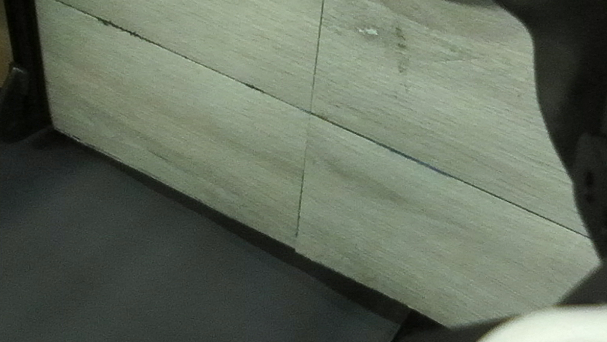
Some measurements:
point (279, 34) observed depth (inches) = 24.3
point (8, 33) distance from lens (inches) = 30.7
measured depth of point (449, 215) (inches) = 24.5
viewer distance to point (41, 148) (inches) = 34.7
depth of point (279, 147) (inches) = 27.1
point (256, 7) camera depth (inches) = 24.2
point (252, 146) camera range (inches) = 27.9
